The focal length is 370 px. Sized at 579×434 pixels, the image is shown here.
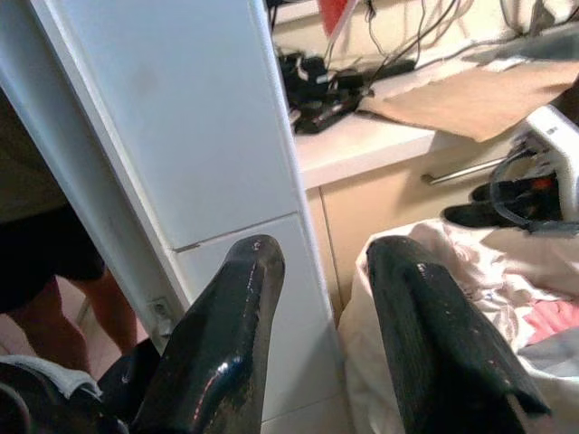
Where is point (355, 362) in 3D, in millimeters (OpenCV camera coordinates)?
(74, 170, 431)

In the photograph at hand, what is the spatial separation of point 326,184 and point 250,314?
0.569 meters

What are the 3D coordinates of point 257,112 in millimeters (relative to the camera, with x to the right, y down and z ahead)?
(-26, -78, 278)

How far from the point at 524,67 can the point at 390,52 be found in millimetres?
394

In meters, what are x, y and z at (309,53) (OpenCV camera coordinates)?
(0.047, -0.438, 0.989)

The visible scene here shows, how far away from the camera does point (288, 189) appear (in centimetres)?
31.4

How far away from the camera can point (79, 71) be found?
0.843 ft

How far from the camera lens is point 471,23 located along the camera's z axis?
3.597 ft

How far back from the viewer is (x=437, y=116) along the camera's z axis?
2.180ft

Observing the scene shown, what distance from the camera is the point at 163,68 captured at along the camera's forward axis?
26.1cm

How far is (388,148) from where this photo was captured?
606mm

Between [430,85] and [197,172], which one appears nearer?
[197,172]

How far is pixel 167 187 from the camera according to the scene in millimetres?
309

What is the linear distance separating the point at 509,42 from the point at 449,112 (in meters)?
0.549

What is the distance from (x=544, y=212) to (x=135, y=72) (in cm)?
33.2

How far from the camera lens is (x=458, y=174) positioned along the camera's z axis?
64.2 centimetres

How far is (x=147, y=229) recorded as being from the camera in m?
0.324

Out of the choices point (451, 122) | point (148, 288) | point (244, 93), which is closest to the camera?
point (244, 93)

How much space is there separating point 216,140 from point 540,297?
0.406 meters

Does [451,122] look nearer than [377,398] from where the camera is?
No

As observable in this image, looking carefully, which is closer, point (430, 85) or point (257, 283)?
point (257, 283)

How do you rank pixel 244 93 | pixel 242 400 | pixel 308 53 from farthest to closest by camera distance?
pixel 308 53 > pixel 244 93 > pixel 242 400

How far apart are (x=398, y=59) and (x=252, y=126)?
92.1 centimetres
